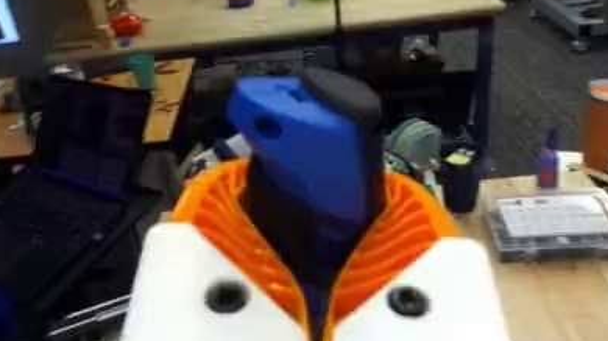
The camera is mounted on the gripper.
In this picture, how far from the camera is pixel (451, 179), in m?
0.920 metres
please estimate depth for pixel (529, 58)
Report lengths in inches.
144.8 inches
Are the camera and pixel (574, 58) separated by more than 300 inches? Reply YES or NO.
NO
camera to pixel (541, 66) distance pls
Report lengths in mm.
3561 millimetres
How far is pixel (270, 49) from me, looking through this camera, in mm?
2292 millimetres
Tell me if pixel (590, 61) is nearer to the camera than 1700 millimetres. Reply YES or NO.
NO
